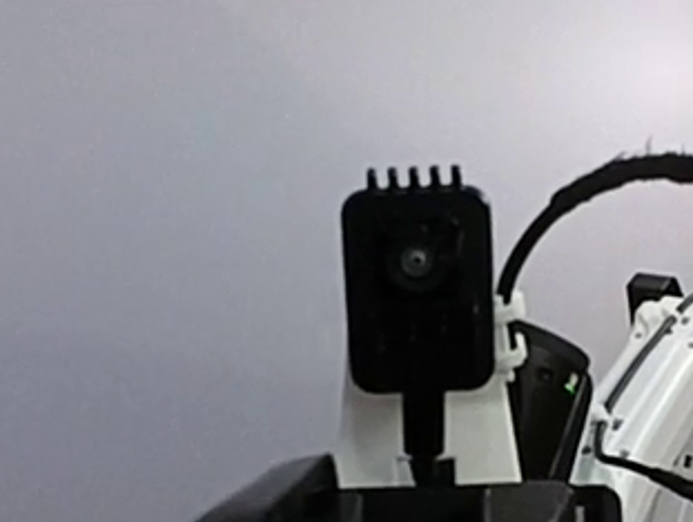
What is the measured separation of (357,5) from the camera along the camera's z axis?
717mm

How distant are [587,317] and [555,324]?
0.031m

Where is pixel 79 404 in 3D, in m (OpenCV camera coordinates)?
(-0.271, 0.139, 0.714)

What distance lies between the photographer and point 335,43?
2.349 ft

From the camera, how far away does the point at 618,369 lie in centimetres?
39.2

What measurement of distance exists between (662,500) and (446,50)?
46.2 cm

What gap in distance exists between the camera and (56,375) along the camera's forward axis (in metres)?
0.718

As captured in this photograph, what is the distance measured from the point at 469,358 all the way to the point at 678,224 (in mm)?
585

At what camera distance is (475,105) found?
70.0cm

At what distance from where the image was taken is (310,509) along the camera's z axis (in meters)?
0.097

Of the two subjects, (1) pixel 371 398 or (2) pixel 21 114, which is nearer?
(1) pixel 371 398

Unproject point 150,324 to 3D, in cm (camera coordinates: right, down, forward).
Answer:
(-19.1, 5.9, 71.2)

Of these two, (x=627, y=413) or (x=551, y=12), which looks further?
(x=551, y=12)

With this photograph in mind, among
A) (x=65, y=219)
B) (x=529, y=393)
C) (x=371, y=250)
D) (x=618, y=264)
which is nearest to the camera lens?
(x=371, y=250)

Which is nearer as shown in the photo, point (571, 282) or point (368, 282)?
point (368, 282)

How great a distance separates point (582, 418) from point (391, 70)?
505 millimetres

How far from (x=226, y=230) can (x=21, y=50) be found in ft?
1.032

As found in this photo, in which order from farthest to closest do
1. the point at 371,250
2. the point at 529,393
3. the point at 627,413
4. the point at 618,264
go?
the point at 618,264 > the point at 627,413 > the point at 529,393 > the point at 371,250

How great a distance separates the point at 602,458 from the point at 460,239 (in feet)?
0.709

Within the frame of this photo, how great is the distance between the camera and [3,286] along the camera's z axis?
0.730m

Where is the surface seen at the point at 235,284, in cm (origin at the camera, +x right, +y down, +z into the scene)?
(-10.6, 2.1, 70.8)

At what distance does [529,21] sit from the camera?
0.701m

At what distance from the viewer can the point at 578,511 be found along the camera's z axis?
0.574 feet
